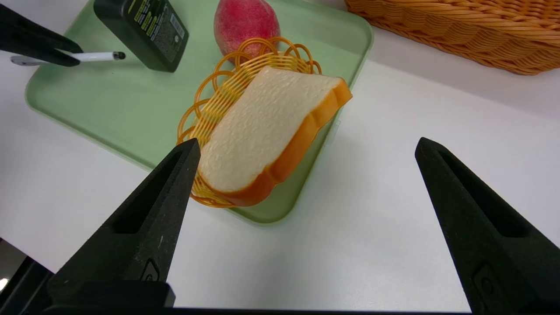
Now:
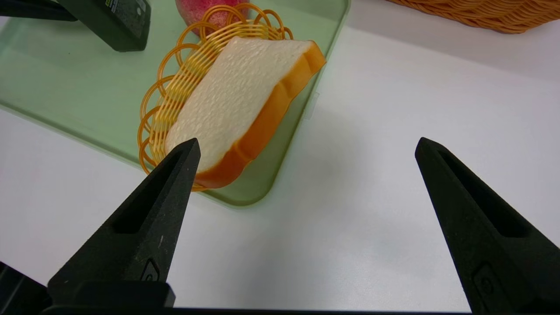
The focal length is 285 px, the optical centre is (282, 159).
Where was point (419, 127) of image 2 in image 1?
hidden
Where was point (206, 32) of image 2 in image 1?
[240, 61]
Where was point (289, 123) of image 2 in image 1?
[311, 147]
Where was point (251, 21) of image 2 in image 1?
[282, 53]
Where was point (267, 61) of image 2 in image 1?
[298, 92]
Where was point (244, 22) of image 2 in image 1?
[275, 53]
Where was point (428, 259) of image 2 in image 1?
[439, 286]
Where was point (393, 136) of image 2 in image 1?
[409, 165]
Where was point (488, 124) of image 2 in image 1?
[500, 159]
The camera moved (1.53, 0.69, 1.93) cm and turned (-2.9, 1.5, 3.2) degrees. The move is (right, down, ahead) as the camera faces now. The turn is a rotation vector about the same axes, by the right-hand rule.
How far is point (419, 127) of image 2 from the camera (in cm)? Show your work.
Same point in image 1: hidden, so can't triangulate
Depth ≈ 27.4 cm
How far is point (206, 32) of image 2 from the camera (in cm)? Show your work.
Same point in image 1: (240, 61)
Lens distortion: small
Corrected for the turn = (240, 61) rotated by (2.9, -1.5, -3.2) degrees = (226, 47)
Disparity in x = 226 - 206 = 20 px
Pixels from centre = 226 - 282 = -56 px
Depth = (focal length * move right - pixels from centre * move ahead) / disparity = (285 * 1.53 - (-56) * 1.93) / 20 = (436.05 - (-108.08)) / 20 = 544.13 / 20 = 27.2 cm
